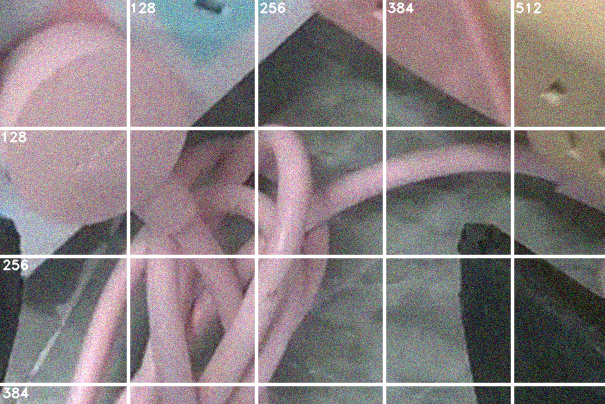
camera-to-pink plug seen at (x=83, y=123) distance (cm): 16
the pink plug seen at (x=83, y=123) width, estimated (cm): 4
